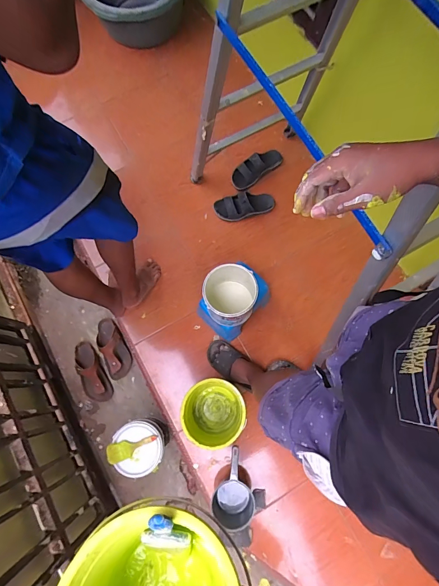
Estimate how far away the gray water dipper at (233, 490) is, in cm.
122.3
